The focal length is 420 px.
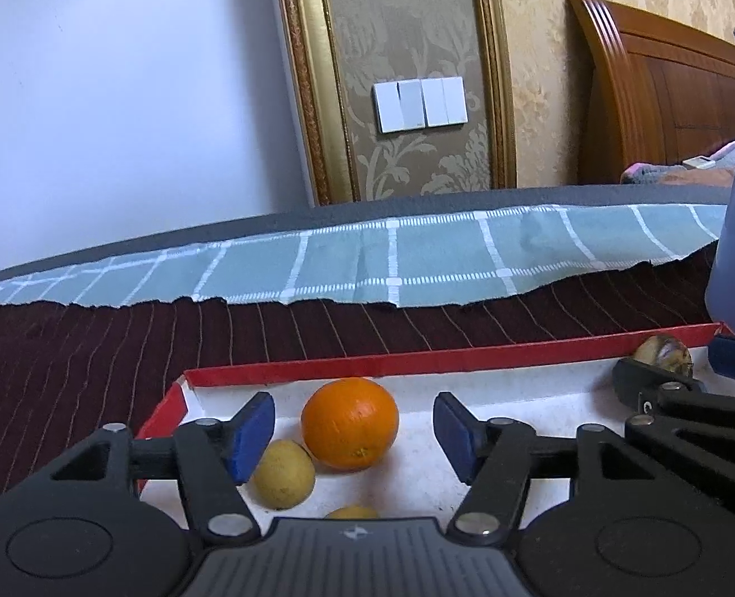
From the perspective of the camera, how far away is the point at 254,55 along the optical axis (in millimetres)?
662

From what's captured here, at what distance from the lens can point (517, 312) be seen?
277mm

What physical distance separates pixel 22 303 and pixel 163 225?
1.279 ft

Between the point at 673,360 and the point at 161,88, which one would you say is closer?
the point at 673,360

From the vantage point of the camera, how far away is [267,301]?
12.85 inches

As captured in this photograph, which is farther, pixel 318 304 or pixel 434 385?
pixel 318 304

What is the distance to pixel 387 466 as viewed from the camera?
0.613ft

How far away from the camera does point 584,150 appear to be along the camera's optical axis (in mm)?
876

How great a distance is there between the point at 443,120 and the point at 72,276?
66.5cm

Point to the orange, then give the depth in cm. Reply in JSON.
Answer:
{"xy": [349, 424], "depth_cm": 13.2}

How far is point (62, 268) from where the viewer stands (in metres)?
0.498

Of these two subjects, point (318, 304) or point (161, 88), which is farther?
point (161, 88)

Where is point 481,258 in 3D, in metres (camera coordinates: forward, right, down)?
(0.362, 0.100, -0.035)

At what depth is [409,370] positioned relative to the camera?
0.206 meters

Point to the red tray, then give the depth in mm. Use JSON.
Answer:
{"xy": [414, 361], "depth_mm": 205}

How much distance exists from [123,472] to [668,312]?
1.064 ft

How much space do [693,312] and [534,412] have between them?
17.2cm

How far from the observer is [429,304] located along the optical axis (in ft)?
1.019

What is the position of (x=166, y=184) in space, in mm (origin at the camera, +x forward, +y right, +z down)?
(736, -392, -224)
